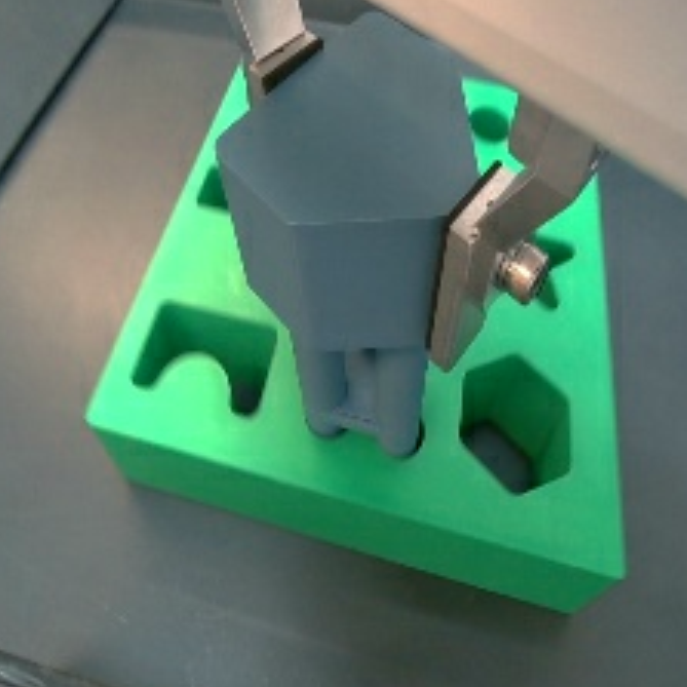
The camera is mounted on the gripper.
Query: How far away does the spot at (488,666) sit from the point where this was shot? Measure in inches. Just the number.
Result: 8.4
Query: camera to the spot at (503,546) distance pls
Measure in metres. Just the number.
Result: 0.189
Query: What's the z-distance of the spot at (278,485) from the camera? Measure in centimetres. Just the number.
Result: 20.3
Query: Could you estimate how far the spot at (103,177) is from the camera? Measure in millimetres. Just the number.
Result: 348
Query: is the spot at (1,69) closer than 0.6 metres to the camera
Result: yes
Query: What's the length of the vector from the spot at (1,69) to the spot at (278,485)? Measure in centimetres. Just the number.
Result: 34.1
